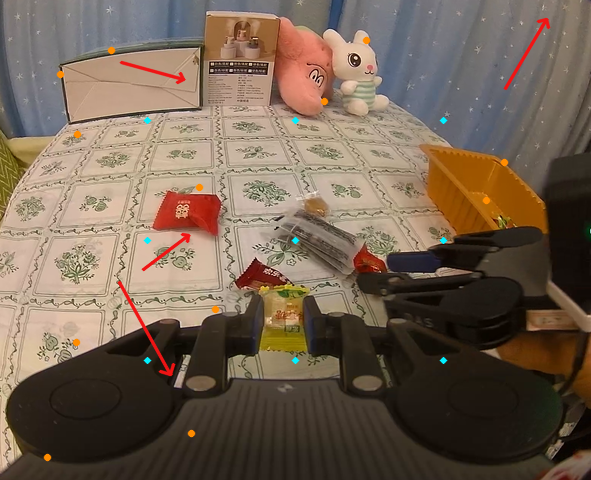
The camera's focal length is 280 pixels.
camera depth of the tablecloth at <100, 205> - 0.262 meters.
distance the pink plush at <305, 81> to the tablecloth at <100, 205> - 0.410 meters.
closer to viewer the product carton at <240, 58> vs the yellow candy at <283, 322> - The yellow candy.
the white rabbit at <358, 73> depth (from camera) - 0.483 meters.
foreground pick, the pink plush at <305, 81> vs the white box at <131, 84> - The white box.
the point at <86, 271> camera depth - 0.204 meters.
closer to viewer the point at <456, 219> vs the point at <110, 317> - The point at <110, 317>.
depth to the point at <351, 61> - 0.464 meters.
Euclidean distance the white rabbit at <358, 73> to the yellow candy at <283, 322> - 0.522 meters.
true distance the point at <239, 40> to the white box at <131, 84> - 0.206 meters.
